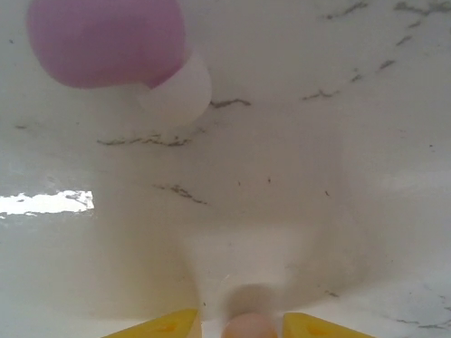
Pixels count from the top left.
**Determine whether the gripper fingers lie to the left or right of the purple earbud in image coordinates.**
right

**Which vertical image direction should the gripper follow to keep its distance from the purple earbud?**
down

